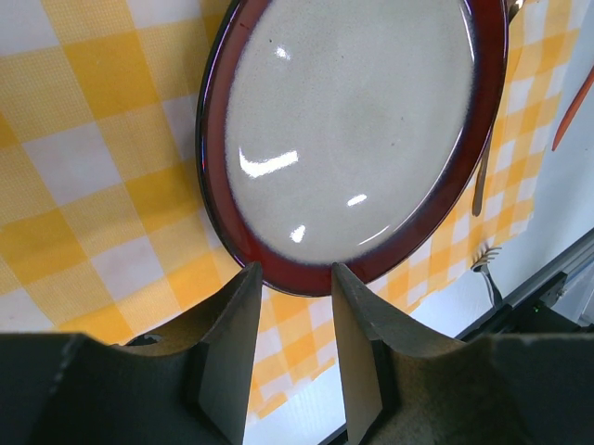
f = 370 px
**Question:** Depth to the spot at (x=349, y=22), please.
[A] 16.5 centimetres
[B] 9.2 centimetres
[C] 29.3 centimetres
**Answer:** A

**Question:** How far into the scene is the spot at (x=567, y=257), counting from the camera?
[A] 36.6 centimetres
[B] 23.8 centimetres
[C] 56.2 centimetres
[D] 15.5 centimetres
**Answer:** C

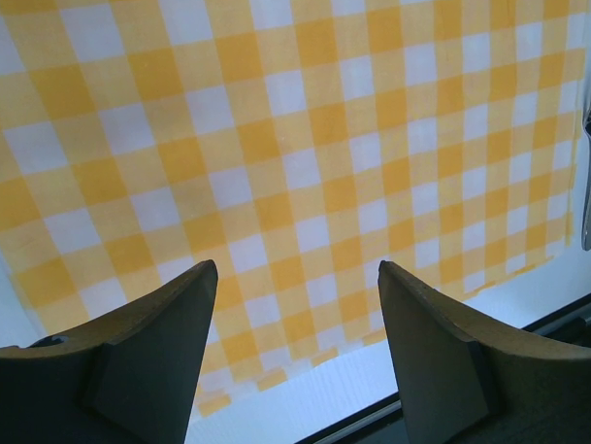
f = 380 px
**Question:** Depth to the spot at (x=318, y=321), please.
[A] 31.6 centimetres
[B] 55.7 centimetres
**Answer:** A

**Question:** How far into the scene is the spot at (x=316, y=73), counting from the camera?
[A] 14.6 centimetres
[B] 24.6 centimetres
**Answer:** B

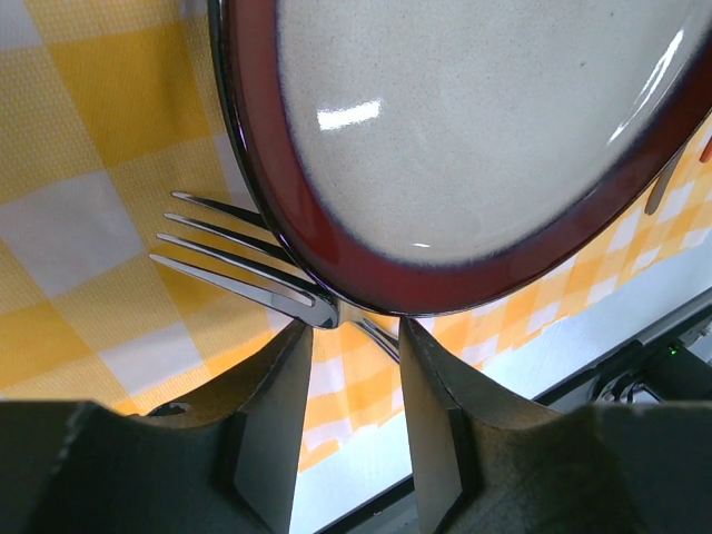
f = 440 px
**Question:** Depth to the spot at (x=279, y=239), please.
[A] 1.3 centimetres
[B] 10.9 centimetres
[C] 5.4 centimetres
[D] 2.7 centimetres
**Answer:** B

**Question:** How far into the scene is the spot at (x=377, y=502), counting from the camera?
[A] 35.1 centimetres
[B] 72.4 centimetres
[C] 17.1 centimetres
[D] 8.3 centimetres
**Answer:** A

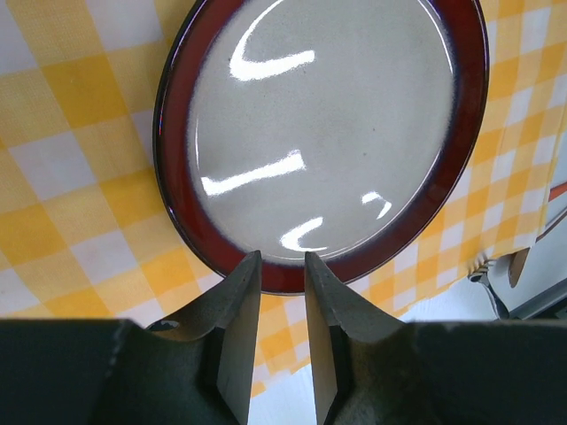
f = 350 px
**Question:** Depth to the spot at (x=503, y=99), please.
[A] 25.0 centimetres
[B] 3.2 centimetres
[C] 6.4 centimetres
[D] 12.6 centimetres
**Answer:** A

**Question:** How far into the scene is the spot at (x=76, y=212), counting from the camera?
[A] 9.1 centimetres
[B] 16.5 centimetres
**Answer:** B

